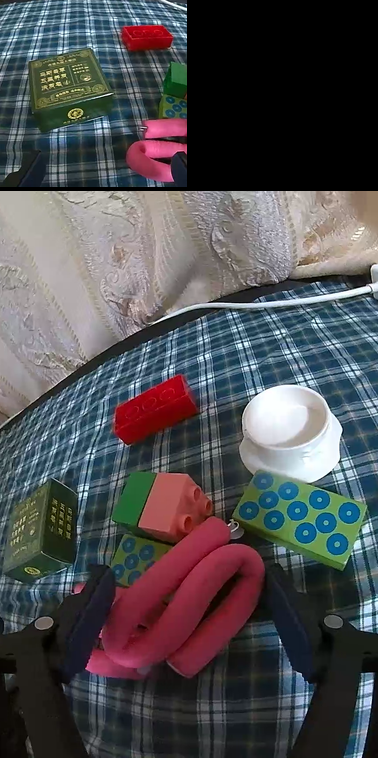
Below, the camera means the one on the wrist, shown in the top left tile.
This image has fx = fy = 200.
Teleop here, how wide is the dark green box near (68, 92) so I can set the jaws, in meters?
Something like 0.064 m.
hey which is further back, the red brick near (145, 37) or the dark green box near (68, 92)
The red brick.
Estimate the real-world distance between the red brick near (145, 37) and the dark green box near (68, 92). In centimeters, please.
It comes to 13.5 cm.
